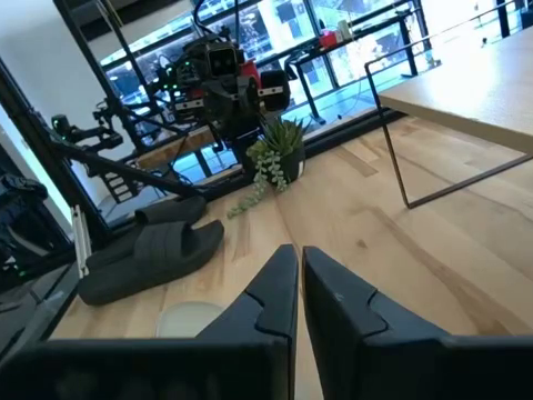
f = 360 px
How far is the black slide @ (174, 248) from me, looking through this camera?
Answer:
Approx. 51 cm
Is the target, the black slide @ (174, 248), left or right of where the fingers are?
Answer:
Left
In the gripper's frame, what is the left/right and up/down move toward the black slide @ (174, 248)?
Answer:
15 cm to the left, then 19 cm down
